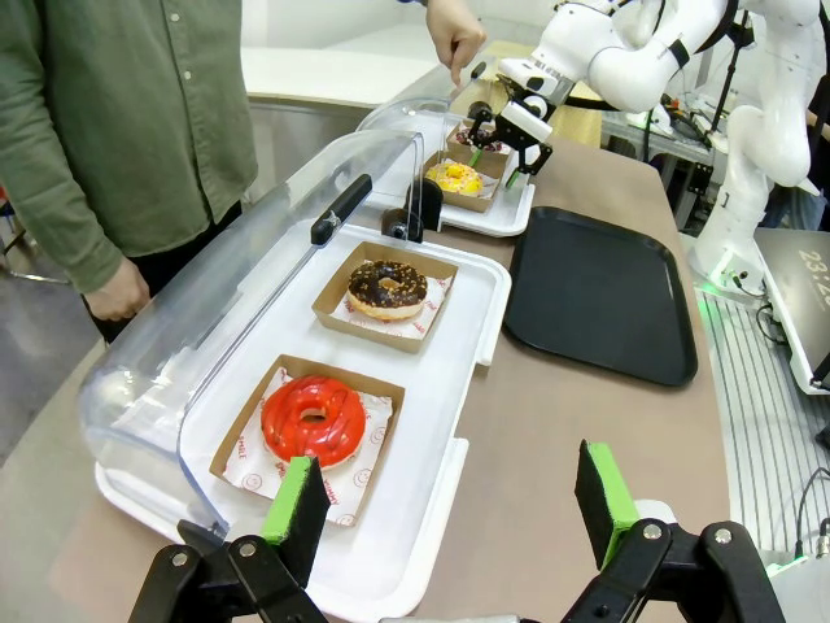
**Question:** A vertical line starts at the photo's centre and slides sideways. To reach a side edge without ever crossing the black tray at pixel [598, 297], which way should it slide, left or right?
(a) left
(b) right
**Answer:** (a) left

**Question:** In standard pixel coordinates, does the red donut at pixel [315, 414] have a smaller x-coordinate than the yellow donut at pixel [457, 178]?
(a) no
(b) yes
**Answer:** (b) yes

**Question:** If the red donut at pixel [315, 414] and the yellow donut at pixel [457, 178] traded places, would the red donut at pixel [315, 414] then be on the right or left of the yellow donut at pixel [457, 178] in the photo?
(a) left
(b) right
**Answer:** (b) right

